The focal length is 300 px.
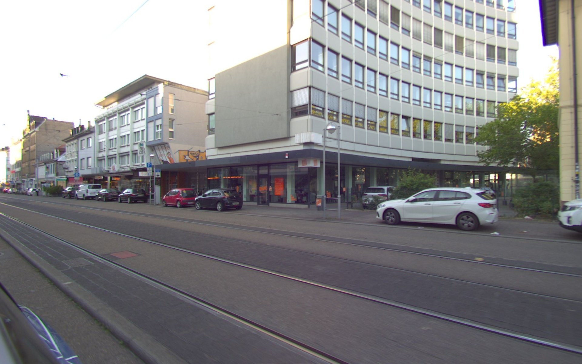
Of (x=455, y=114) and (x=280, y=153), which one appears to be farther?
(x=455, y=114)

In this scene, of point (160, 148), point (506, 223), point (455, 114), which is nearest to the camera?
point (506, 223)

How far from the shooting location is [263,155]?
2044 centimetres

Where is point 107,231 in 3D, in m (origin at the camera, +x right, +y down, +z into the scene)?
(-5.74, 1.57, 9.67)

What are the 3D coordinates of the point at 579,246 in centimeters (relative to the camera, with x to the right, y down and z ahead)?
(754, 162, 777)

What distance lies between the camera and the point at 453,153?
32604mm

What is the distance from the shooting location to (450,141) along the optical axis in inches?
1295

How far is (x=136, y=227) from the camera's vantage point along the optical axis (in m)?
10.6

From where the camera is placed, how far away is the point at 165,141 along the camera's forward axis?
3370cm

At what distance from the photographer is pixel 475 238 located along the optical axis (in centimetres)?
917

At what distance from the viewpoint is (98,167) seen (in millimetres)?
48573

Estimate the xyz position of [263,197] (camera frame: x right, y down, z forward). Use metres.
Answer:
(-2.13, 1.43, 27.81)

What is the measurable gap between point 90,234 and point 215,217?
24.9ft

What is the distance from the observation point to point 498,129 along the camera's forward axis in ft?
79.9

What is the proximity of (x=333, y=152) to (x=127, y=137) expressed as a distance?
3312cm

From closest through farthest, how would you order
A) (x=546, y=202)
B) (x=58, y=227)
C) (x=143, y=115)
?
1. (x=58, y=227)
2. (x=546, y=202)
3. (x=143, y=115)

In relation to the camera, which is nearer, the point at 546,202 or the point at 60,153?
the point at 546,202

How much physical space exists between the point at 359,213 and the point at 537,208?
309 inches

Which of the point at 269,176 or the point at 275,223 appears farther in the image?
the point at 269,176

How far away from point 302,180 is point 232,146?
7947 mm

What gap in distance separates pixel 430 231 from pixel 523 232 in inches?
109

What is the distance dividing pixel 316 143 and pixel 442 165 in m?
17.2

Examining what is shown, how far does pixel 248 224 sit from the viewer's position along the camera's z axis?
12.7m
